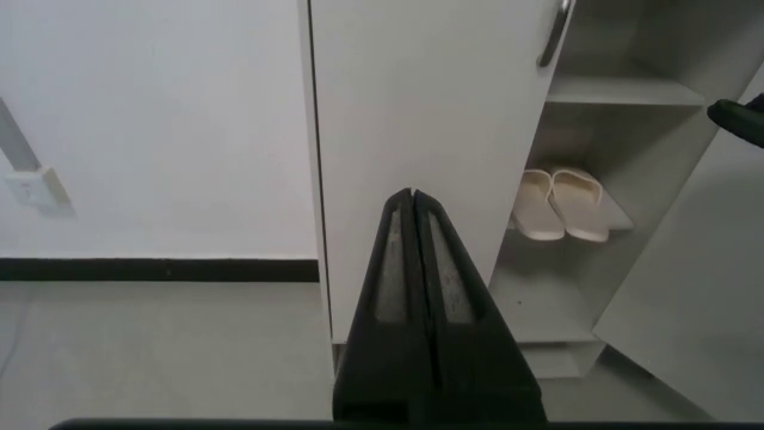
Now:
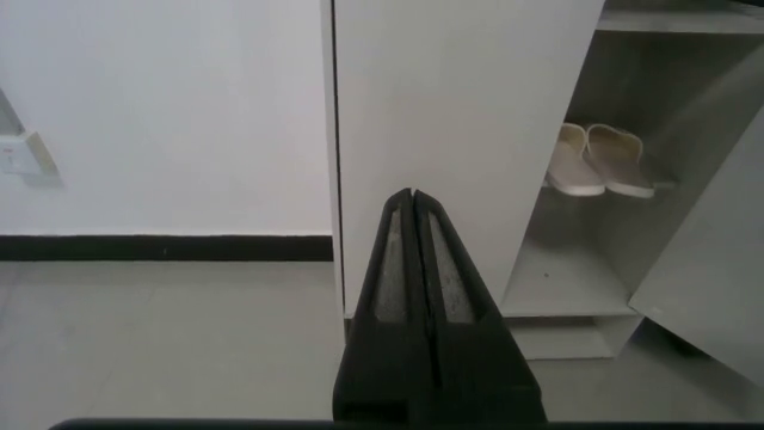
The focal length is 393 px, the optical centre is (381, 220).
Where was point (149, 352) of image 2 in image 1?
[154, 370]
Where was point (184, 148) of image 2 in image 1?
[186, 182]
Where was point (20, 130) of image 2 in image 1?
[37, 166]
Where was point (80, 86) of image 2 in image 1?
[92, 128]
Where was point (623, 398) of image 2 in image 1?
[588, 415]
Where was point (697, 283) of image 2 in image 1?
[648, 317]
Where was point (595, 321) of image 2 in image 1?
[566, 345]
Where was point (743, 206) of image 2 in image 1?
[682, 253]
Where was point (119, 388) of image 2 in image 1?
[126, 403]
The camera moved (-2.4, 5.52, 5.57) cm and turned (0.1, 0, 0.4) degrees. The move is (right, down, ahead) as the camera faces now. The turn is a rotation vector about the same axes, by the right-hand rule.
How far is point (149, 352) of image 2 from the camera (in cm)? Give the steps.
In image 1: (154, 370)
Lens distortion: small
With the camera's turn undone = (154, 370) rotated by (-0.1, 0, -0.4) degrees = (155, 372)
Parallax in y = 372 − 352 = 20 px
Pixels from centre = 372 − 220 = 152 px
Depth = (focal length × move down − pixels from centre × move ahead) / parallax = (393 × 5.52 − 152 × 5.57) / 20 = (2169.36 − 846.64) / 20 = 1322.72 / 20 = 66.1 cm
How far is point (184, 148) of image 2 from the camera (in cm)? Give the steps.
In image 1: (186, 182)
Lens distortion: small
With the camera's turn undone = (186, 182) rotated by (-0.1, 0, -0.4) degrees = (186, 184)
Parallax in y = 184 − 148 = 36 px
Pixels from centre = 184 − 220 = -36 px
Depth = (focal length × move down − pixels from centre × move ahead) / parallax = (393 × 5.52 − (-36) × 5.57) / 36 = (2169.36 − (-200.52)) / 36 = 2369.88 / 36 = 65.8 cm
